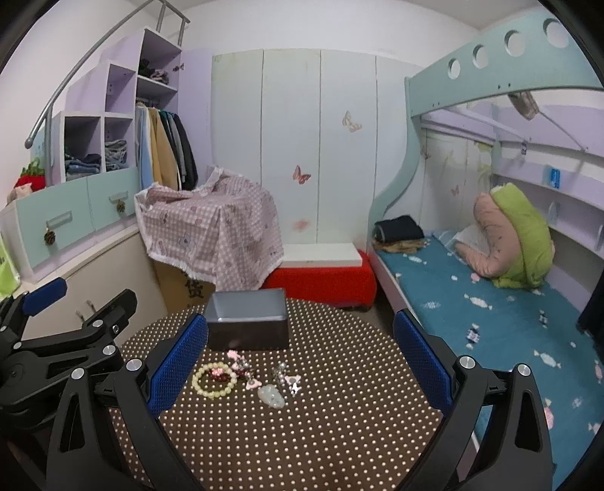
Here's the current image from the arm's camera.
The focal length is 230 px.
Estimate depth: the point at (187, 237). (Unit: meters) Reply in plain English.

The distance between the lens and the point at (187, 237) is 0.93 meters.

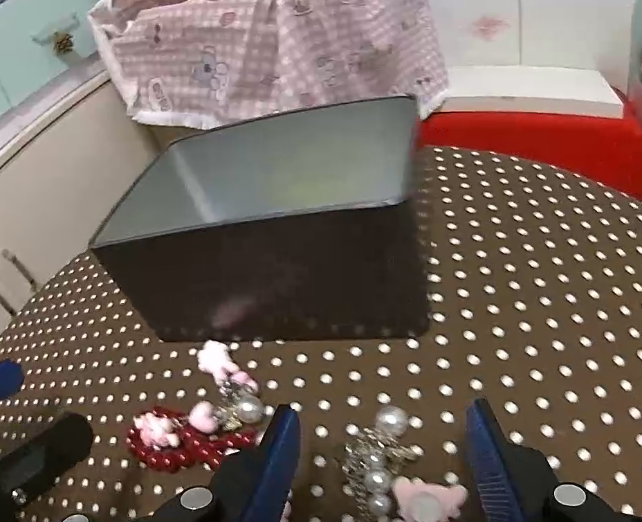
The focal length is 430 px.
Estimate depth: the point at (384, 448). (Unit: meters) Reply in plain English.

The distance between the lens and the point at (384, 448) is 0.14 meters.

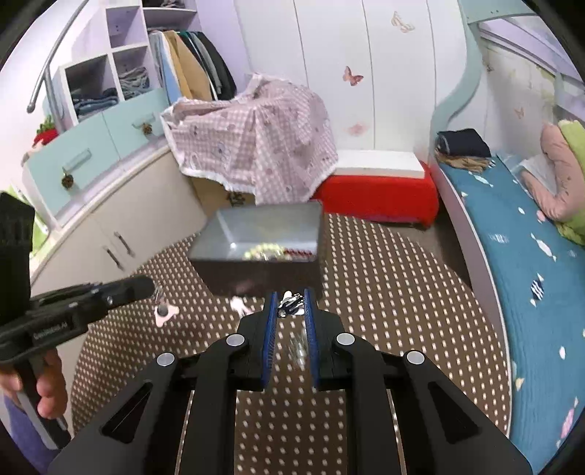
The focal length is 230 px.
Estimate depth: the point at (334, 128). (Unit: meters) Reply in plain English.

The distance between the lens and the point at (334, 128) is 1.32 meters.

